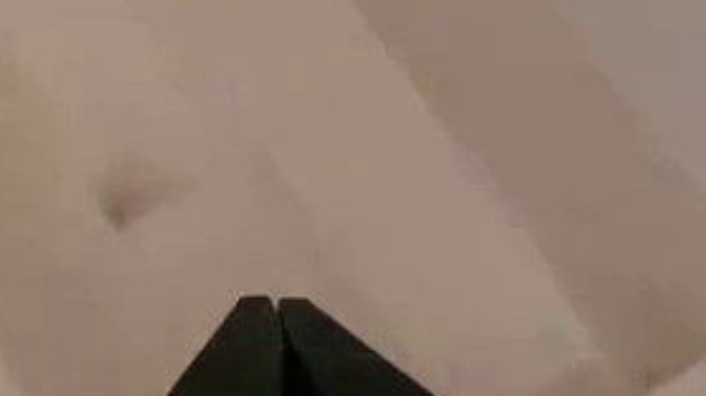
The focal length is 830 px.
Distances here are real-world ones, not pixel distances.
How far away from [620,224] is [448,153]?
4.9cm

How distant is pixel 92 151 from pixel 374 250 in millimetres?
85

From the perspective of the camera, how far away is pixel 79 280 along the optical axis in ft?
0.734

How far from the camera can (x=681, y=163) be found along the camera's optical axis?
0.244 m

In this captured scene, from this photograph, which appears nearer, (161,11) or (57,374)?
(57,374)

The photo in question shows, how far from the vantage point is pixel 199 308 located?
0.225 m

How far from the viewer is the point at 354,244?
0.232 meters

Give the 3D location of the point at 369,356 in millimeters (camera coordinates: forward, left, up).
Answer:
(88, -1, -17)

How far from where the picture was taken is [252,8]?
0.242 metres

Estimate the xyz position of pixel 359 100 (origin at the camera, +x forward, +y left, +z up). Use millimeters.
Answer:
(240, -1, 28)

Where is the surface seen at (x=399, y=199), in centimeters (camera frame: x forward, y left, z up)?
(23.6, -1.2, 0.0)

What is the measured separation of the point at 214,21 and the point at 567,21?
101 mm

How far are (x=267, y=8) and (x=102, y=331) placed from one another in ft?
0.344

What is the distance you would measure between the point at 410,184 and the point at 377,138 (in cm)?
1.6

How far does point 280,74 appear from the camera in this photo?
0.784ft

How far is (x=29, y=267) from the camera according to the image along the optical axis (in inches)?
8.78

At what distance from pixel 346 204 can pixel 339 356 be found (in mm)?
148

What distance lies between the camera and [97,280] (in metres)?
0.224

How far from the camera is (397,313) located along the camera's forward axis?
0.230 meters
